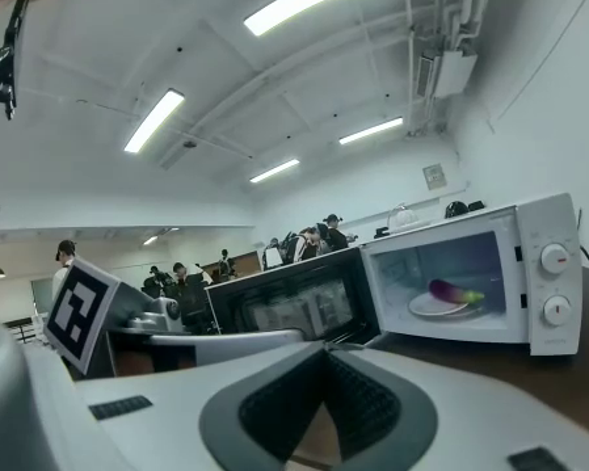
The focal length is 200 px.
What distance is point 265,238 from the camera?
557.2 cm

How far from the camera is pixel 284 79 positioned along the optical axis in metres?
2.46

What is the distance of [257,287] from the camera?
371 millimetres

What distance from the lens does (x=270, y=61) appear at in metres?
2.21

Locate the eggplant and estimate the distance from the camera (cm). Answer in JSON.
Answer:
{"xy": [453, 294], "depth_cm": 34.4}

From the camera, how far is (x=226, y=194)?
204.86 inches

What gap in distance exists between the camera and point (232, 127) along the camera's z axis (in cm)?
336.0

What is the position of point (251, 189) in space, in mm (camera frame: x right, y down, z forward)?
(-1268, -1328, 5708)

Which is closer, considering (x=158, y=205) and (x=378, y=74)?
(x=378, y=74)

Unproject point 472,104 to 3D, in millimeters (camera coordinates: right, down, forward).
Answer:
(2792, -2197, 2091)

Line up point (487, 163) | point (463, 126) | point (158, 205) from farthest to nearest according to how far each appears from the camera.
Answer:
1. point (158, 205)
2. point (463, 126)
3. point (487, 163)

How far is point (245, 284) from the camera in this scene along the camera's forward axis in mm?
362

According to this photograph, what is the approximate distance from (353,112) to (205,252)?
16.314 feet

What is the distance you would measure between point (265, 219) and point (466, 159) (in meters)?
5.12

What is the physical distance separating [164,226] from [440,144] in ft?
20.77

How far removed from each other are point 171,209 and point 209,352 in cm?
481.2

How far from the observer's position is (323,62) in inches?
85.81

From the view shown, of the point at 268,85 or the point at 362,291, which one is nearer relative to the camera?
the point at 362,291
